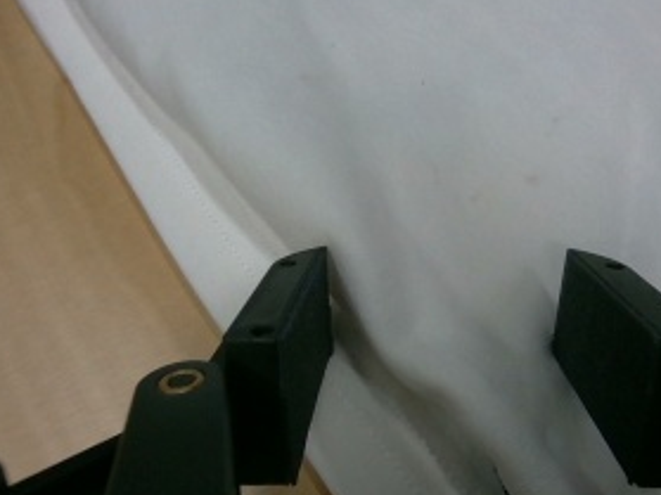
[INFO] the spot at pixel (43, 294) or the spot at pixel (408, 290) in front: The spot at pixel (408, 290).
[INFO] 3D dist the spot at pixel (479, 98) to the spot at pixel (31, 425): 4.8 inches.
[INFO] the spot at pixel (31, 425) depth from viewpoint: 4.3 inches.
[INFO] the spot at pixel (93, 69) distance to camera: 5.7 inches.
